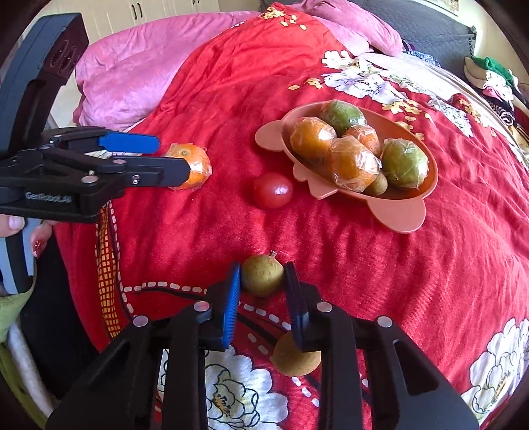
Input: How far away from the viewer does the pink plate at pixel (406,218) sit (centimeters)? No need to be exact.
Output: Depth: 11 cm.
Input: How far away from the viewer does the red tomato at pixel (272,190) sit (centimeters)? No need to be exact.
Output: Depth: 14 cm.
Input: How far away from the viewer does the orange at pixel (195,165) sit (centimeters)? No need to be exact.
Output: Depth: 15 cm.
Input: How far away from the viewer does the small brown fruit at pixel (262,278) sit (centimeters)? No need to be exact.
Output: Depth: 11 cm.
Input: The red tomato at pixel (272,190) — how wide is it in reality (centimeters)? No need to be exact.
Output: 3 cm wide.
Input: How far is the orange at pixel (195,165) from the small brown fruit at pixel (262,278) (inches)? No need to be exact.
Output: 4 in
